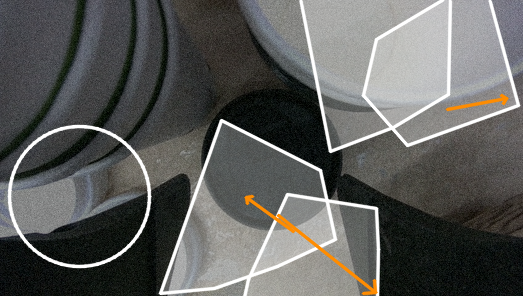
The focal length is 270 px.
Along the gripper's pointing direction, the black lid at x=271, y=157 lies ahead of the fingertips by 1.5cm.
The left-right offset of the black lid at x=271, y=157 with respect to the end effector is 0.5cm right.
